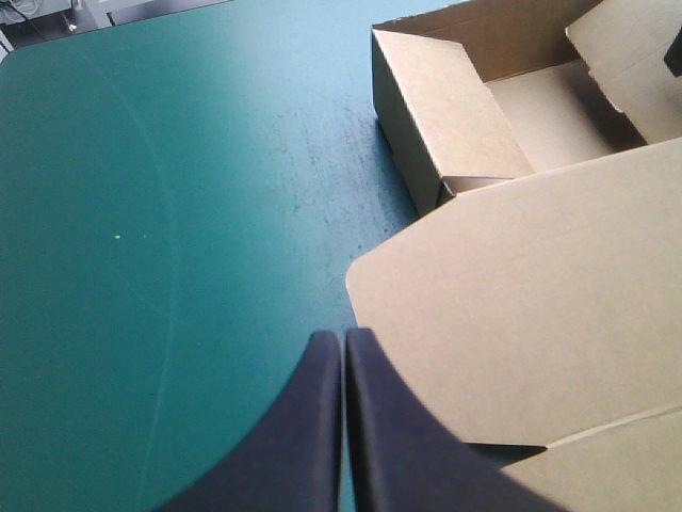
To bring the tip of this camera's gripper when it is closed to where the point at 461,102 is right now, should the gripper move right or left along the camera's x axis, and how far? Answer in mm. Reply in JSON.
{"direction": "right", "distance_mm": 102}

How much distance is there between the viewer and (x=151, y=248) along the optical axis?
20.19 inches

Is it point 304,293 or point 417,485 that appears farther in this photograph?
point 304,293

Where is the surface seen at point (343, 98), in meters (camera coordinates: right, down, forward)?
(0.008, -0.149, 0.599)

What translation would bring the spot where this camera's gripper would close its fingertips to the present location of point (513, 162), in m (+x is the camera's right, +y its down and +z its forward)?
(0.134, -0.083, 0.287)

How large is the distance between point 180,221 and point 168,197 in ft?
0.116

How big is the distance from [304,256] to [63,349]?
0.224m

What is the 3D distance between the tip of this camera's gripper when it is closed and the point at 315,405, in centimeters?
3.6

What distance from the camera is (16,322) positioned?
482mm

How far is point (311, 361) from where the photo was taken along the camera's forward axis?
100 mm

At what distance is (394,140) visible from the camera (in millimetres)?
508

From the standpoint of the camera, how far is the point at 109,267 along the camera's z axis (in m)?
0.505

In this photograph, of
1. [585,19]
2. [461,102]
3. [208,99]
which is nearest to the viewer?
[461,102]

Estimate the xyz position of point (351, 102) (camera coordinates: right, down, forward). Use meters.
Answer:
(0.016, -0.143, 0.594)

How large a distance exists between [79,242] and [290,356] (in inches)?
9.83

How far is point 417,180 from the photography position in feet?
1.516

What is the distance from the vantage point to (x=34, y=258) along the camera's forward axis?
519mm

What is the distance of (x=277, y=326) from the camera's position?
17.92 inches

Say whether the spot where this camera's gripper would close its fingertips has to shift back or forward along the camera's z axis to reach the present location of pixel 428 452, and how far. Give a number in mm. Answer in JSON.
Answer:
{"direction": "back", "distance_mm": 50}

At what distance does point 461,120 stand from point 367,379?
36.4 cm

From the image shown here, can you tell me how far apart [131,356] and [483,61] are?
0.444 meters

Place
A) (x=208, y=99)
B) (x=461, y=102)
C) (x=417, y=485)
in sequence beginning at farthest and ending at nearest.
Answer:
(x=208, y=99) > (x=461, y=102) > (x=417, y=485)

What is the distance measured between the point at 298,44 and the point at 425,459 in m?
0.646

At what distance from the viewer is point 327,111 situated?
0.591 m

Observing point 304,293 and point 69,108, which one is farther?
point 69,108

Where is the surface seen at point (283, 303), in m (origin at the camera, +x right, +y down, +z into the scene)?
(-0.047, 0.065, 0.466)

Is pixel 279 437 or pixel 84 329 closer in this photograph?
pixel 279 437
